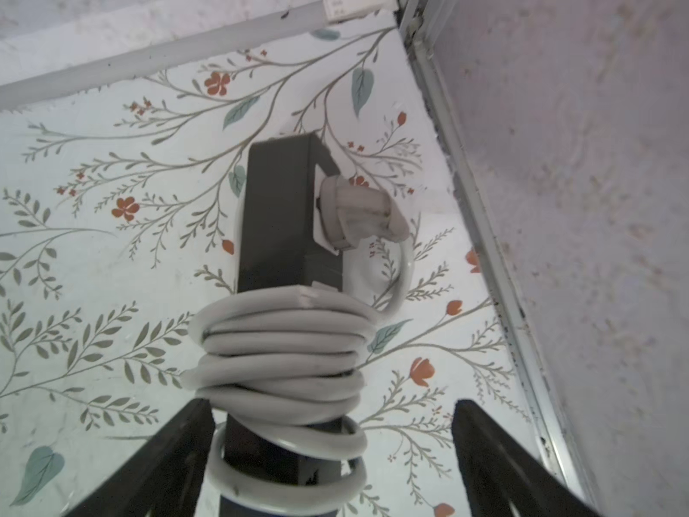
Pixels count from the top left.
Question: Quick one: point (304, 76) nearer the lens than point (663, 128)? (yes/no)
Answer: No.

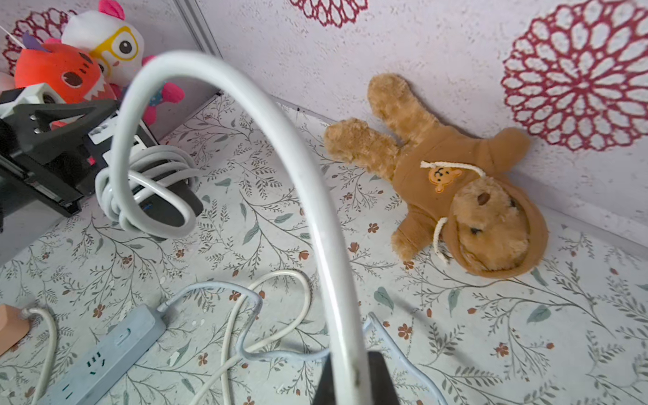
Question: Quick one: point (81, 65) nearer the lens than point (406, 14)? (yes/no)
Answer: No.

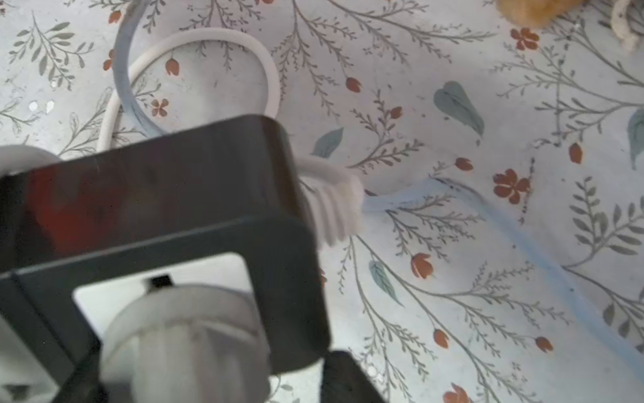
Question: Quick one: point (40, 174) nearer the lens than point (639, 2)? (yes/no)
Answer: Yes.

